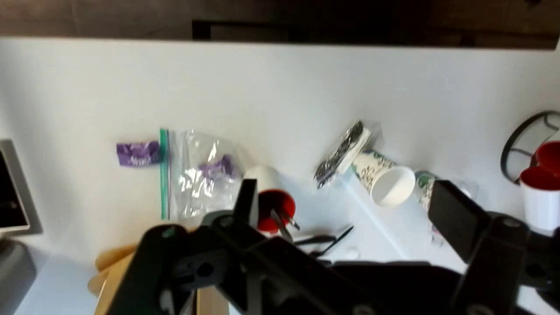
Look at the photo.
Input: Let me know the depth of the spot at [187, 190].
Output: around 0.60 metres
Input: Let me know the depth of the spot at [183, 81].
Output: around 0.52 metres
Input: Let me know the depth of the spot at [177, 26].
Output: around 1.31 metres
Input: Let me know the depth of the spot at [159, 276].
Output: around 0.09 metres
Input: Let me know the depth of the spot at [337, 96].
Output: around 0.59 metres
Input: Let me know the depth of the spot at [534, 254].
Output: around 0.11 metres
